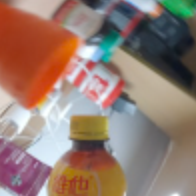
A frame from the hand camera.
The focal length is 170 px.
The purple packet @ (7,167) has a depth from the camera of 33 cm.
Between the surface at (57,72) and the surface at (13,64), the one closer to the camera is the surface at (13,64).
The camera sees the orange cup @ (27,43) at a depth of 11 cm.
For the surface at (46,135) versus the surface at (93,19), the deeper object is the surface at (46,135).
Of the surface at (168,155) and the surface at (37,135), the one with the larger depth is the surface at (168,155).
